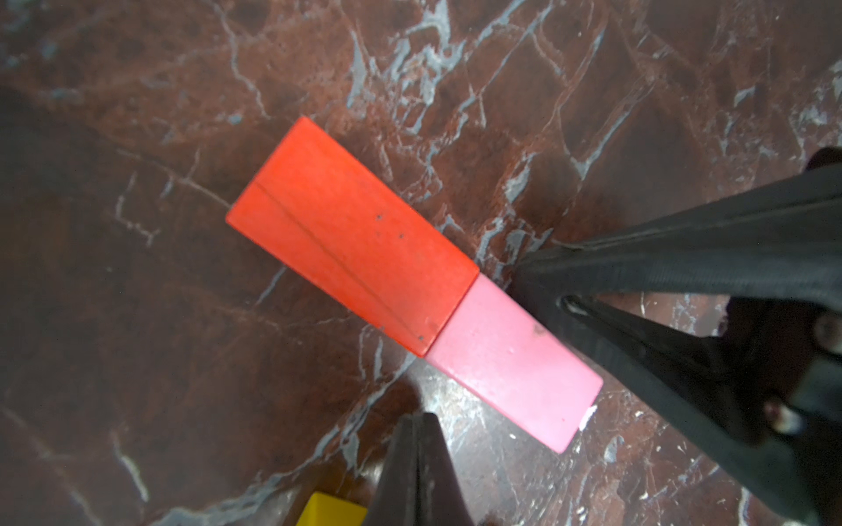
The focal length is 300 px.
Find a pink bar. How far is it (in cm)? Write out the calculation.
Location: (510, 364)
Endpoints: (492, 406), (546, 330)
Size in the image = sqrt((546 - 492)**2 + (406 - 330)**2) = 93 px
Physical size ~ 2.8 cm
Distance from the camera = focal length * physical size / size in the image = 300 * 2.8 / 93 = 9.0 cm
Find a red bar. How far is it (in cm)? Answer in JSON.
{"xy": [351, 236], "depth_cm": 7.5}
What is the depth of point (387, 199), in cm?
7.6
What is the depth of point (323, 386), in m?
0.090
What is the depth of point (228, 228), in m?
0.080
